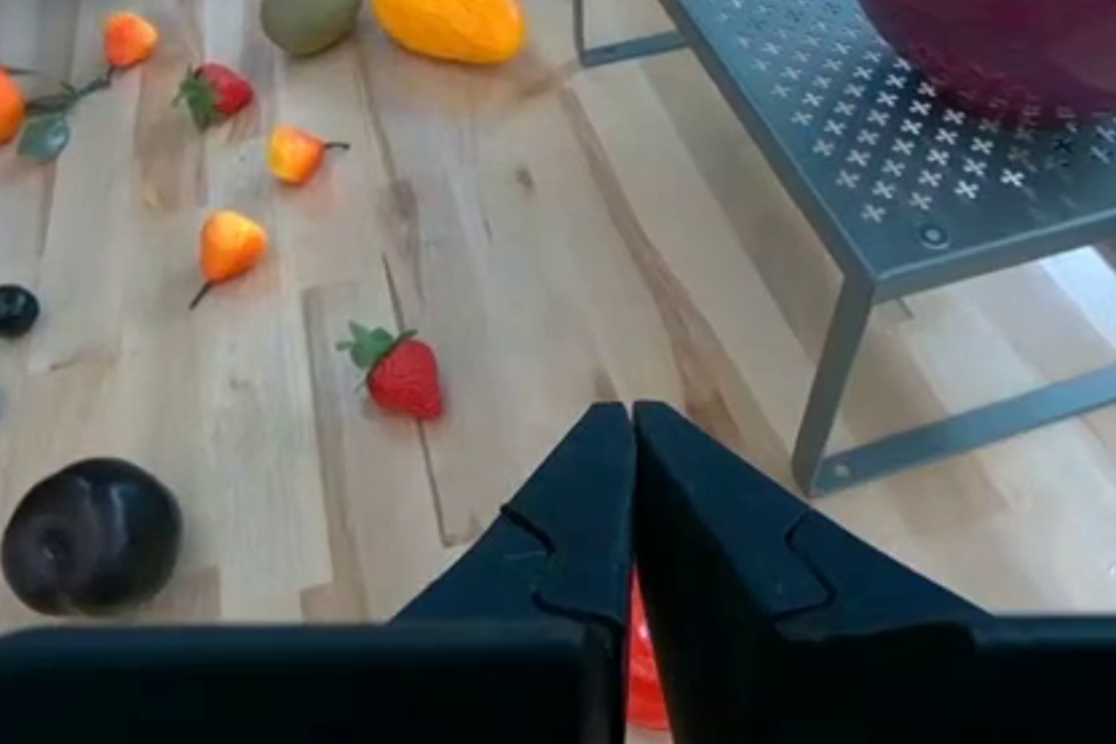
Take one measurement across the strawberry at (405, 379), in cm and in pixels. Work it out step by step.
Real size ~ 4.9 cm
Endpoints: (372, 330), (432, 419)
Size in the image = sqrt((432 - 372)**2 + (419 - 330)**2) = 107 px
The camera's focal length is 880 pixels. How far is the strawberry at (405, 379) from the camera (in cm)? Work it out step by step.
Distance = focal length * real size / size in the image = 880 * 4.9 / 107 = 40.3 cm
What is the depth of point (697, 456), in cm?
8.7
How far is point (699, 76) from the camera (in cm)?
53.0
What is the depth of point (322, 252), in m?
0.452
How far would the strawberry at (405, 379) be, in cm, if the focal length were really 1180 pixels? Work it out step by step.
Distance = focal length * real size / size in the image = 1180 * 4.9 / 107 = 54.0 cm
